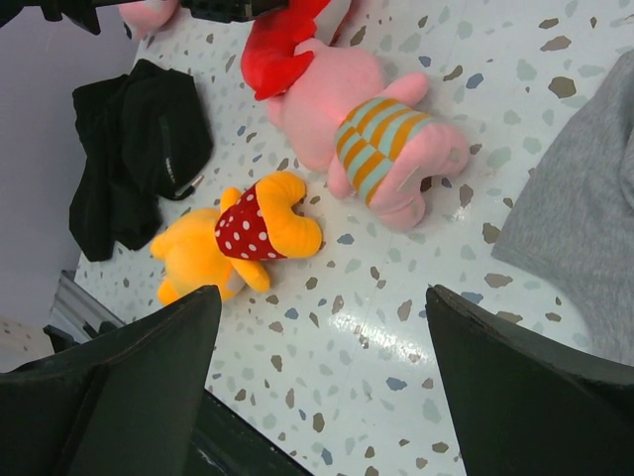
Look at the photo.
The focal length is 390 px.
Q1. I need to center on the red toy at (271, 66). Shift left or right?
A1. Left.

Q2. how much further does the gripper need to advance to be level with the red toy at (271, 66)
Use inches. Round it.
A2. 10 in.

